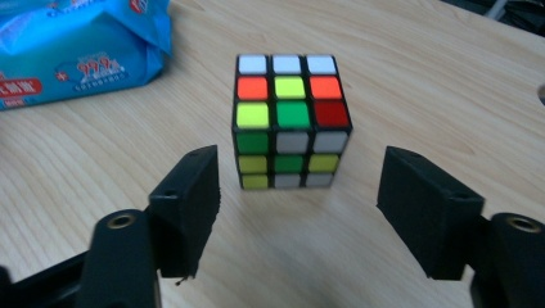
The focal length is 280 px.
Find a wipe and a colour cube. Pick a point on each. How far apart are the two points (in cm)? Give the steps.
Wipe: at (84, 48), depth ≈ 18.4 cm
Colour cube: at (292, 122), depth ≈ 12.7 cm
Offset across the image ≈ 14.5 cm
Depth offset = 18.4 - 12.7 = 5.7 cm
Distance = sqrt(offset across the image^2 + depth offset^2) = sqrt(14.5^2 + 5.7^2) = 15.6 cm
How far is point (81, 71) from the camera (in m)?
0.195
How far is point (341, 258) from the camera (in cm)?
14.8
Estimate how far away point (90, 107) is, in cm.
20.8
